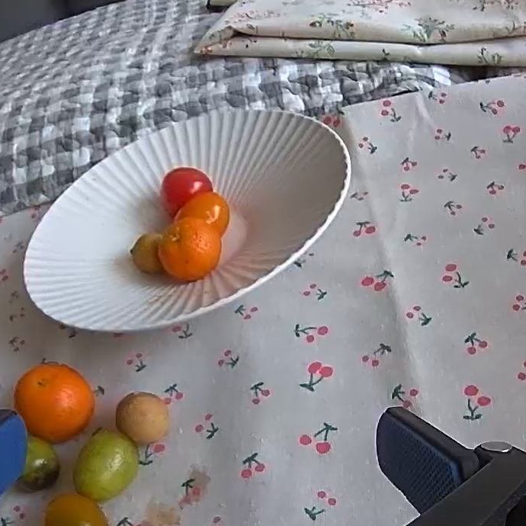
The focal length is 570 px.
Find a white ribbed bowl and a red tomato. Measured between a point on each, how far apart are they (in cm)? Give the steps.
White ribbed bowl: at (280, 168), depth ~ 38.0 cm
Red tomato: at (183, 182), depth ~ 38.2 cm
Difference in the image plane ~ 6.6 cm
Depth difference = 38.2 - 38.0 = 0.2 cm
Distance = sqrt(difference in the image plane**2 + depth difference**2) = sqrt(6.6**2 + 0.2**2) = 6.6 cm
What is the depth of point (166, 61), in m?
0.521
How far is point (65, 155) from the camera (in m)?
0.488
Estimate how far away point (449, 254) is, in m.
0.300
